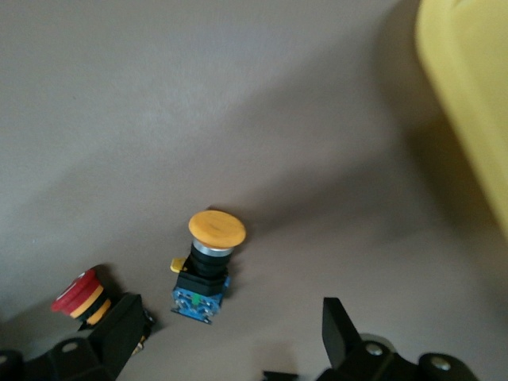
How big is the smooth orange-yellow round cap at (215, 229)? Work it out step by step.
Actual size ≈ 3.8 cm
Edge pixels: (189, 229), (244, 229)
Size in the image = 244 − 189 = 55 px
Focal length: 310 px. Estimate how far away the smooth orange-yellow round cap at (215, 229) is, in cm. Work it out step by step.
Distance from the camera = focal length × actual size ÷ size in the image = 310 × 3.8 ÷ 55 = 21.4 cm
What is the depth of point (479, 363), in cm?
24.4
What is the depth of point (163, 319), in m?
0.27
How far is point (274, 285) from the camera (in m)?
0.24
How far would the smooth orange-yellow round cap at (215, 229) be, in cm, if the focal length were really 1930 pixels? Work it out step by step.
Distance from the camera = focal length × actual size ÷ size in the image = 1930 × 3.8 ÷ 55 = 133.3 cm
